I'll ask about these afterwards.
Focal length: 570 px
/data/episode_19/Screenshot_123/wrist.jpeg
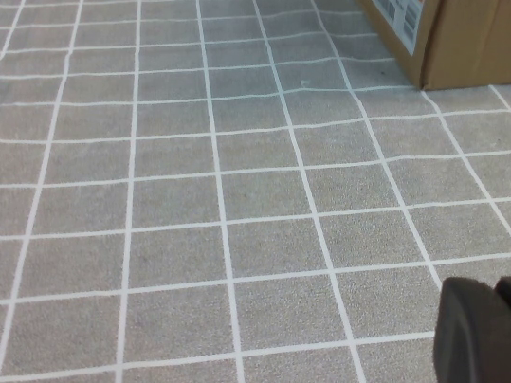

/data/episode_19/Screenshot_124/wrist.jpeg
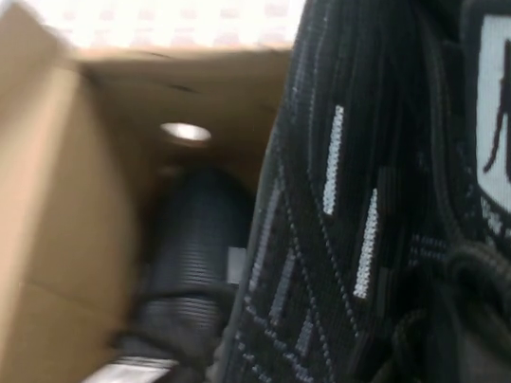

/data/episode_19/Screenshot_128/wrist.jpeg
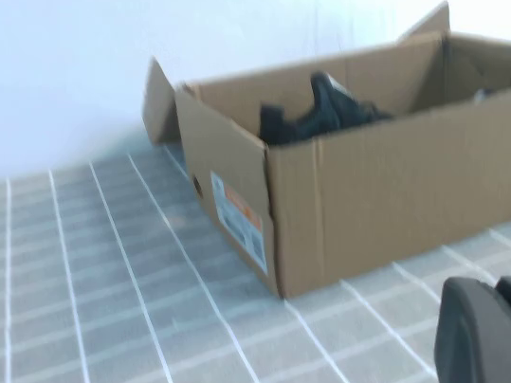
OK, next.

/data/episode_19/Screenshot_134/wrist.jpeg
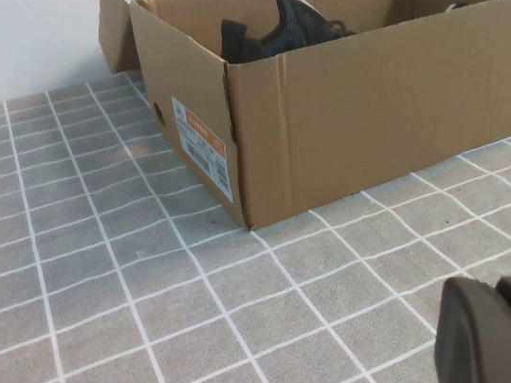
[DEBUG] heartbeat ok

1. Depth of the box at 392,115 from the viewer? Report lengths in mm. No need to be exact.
Roughly 426 mm from the viewpoint.
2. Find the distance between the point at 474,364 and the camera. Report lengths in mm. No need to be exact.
I'd estimate 76 mm.
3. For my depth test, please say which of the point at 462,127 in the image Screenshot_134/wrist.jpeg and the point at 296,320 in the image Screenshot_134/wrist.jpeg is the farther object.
That would be the point at 462,127 in the image Screenshot_134/wrist.jpeg.
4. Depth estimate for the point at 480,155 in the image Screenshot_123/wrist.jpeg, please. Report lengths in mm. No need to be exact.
Depth: 343 mm.
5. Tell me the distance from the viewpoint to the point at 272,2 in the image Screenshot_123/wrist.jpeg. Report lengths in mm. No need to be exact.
Around 500 mm.
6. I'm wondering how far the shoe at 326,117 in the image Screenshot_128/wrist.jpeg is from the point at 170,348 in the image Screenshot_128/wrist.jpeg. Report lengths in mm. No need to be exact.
264 mm
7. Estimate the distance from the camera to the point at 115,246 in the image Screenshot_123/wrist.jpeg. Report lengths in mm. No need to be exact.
About 288 mm from the camera.
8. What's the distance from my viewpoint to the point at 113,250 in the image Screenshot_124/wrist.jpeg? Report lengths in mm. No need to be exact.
I'd say 375 mm.
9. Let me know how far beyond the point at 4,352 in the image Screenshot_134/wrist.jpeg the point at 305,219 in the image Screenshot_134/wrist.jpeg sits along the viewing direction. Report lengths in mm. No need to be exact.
The point at 305,219 in the image Screenshot_134/wrist.jpeg sits 82 mm further back.
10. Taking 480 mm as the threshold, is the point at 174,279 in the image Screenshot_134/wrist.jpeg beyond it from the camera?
nope
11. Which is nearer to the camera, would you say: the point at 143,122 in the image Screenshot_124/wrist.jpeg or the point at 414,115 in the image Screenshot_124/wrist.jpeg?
the point at 414,115 in the image Screenshot_124/wrist.jpeg
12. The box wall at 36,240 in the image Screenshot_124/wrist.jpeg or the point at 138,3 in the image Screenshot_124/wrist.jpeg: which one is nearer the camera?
The box wall at 36,240 in the image Screenshot_124/wrist.jpeg is the nearer one.
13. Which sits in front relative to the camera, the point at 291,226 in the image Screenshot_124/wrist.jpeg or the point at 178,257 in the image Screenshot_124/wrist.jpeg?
the point at 291,226 in the image Screenshot_124/wrist.jpeg
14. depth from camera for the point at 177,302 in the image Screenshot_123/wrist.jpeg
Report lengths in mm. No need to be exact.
It's roughly 262 mm from the lens.
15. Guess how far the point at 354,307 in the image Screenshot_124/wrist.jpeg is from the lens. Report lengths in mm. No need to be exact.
The camera is 123 mm from the point at 354,307 in the image Screenshot_124/wrist.jpeg.
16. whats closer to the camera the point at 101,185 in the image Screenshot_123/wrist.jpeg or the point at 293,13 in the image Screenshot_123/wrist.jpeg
Should be the point at 101,185 in the image Screenshot_123/wrist.jpeg.
